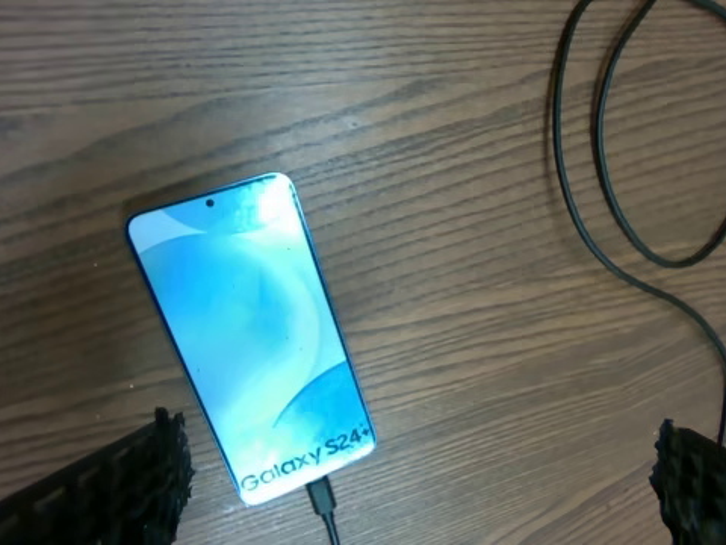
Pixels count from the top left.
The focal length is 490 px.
[request] Need the phone @ [221, 244]'s length. Measure in centimetres.
[reply] 15.5
[request] Let's figure out how wide the phone @ [221, 244] is. Measure in centimetres.
[reply] 7.3
[request] Estimate depth: the phone @ [221, 244]. Measure in centimetres.
[reply] 22.4
